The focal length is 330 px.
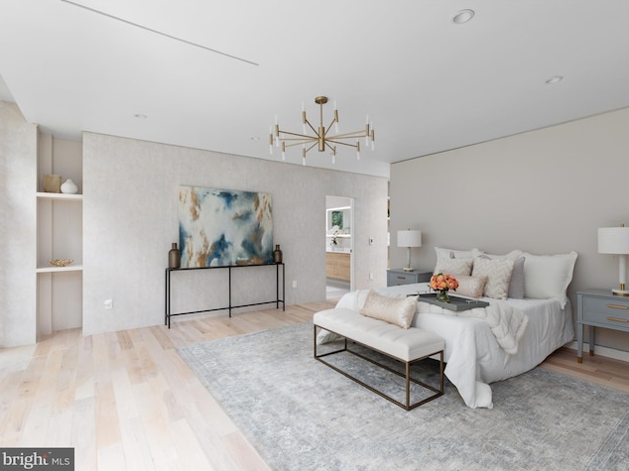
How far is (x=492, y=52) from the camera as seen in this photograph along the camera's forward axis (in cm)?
234

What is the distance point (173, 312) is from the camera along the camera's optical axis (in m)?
4.71

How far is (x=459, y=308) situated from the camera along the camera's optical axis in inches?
111

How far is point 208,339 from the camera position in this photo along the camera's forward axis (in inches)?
157

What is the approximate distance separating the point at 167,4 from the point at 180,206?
323 centimetres

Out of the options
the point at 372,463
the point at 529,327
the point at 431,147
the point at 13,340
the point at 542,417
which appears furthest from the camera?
the point at 431,147

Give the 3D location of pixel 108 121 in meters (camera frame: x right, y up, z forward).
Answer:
(-2.34, 1.30, 3.75)

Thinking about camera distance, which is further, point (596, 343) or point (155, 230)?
point (155, 230)

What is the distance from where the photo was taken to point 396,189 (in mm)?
5820

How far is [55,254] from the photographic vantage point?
4287 mm

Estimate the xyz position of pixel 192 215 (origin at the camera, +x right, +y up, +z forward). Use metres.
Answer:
(-1.78, 0.29, 4.81)

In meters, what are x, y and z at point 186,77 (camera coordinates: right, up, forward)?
(-1.05, 1.29, 2.70)

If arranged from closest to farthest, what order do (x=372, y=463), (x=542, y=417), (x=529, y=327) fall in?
(x=372, y=463)
(x=542, y=417)
(x=529, y=327)

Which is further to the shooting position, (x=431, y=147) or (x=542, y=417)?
(x=431, y=147)

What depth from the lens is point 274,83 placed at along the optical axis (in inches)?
110

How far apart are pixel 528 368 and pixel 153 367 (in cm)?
352

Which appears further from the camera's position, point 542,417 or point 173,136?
point 173,136

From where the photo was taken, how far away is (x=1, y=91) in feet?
11.5

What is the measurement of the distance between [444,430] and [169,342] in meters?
3.10

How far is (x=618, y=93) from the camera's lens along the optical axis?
303 cm

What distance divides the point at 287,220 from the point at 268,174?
0.86 meters

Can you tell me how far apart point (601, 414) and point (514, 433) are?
2.55 ft

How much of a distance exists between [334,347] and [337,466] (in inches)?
73.9
